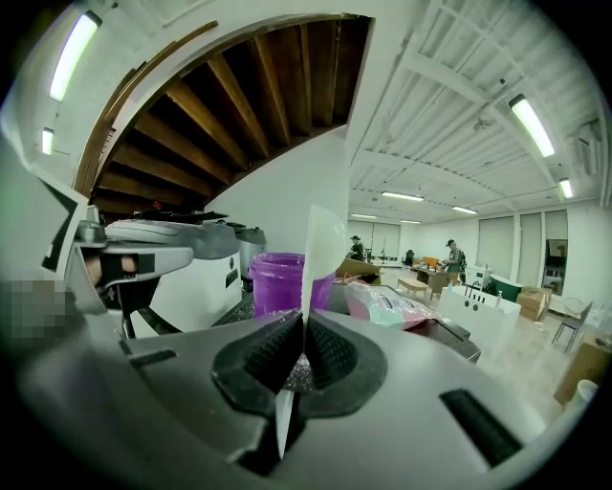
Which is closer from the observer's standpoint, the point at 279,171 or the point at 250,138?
the point at 250,138

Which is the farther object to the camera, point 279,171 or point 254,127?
point 279,171

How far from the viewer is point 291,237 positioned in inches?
64.75

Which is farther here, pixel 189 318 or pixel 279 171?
pixel 279 171

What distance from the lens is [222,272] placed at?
19.52 inches

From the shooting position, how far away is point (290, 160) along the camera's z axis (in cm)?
154.0

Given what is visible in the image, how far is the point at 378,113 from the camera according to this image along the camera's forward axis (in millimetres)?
1079

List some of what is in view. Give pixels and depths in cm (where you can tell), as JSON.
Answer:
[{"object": "spoon", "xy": [324, 244]}, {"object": "bucket", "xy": [277, 282], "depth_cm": 21.1}, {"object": "bag", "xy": [386, 306], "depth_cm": 28.2}]

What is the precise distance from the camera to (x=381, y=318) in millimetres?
255

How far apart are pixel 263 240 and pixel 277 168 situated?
34.05 inches

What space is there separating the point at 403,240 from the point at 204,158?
5.672 metres

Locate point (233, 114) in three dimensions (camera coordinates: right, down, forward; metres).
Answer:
(-0.532, -0.920, 0.795)

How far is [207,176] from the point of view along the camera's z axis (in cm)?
124.7

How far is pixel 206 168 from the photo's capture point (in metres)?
1.101

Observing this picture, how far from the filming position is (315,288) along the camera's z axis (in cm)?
22.4

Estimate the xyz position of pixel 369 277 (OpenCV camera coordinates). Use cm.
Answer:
(52.9, 31.3, 112.9)

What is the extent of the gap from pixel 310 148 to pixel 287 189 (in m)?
0.570

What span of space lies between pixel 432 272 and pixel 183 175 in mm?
5009
